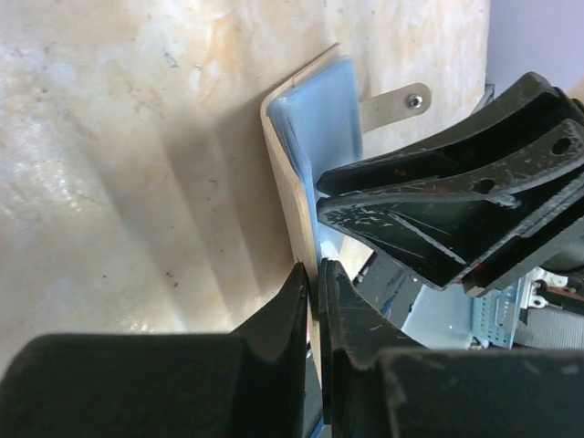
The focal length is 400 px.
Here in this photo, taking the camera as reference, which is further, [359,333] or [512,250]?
[512,250]

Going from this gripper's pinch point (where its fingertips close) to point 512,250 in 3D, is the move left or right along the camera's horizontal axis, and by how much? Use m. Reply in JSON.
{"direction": "right", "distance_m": 0.097}

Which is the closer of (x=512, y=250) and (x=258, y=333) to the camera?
(x=258, y=333)

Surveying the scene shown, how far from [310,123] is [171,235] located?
95mm

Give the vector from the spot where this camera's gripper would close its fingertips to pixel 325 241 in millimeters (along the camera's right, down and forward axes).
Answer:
(9, -6, 82)

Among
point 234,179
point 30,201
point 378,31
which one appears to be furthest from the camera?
point 378,31

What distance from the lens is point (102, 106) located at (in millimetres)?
119

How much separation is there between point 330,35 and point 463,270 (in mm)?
143

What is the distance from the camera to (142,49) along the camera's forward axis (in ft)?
0.41

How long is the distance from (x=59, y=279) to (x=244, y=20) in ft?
0.38

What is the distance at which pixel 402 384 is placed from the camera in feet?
0.12

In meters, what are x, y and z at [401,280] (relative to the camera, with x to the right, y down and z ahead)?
(0.106, 0.059, 0.374)

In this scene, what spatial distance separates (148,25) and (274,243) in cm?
11.1

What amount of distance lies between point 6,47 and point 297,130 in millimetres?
119

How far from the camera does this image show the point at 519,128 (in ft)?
0.61

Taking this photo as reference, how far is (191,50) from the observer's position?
14.2 centimetres

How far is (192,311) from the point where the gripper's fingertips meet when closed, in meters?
0.06

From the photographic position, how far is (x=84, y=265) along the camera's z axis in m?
0.12

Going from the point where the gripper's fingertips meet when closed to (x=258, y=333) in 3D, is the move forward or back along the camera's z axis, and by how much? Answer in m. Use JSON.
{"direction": "back", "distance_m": 0.066}

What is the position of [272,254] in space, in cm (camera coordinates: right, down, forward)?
(-1.0, 1.8, 20.1)

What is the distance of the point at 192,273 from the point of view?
15.9cm

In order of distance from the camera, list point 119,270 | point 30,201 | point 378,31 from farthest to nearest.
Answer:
point 378,31 → point 119,270 → point 30,201

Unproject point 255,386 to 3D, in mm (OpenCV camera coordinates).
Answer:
(-4, 19, 45)

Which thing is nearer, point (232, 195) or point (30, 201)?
point (30, 201)

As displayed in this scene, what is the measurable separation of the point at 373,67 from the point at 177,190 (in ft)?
0.59

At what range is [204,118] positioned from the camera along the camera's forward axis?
0.15 m

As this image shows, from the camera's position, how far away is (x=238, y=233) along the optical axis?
178mm
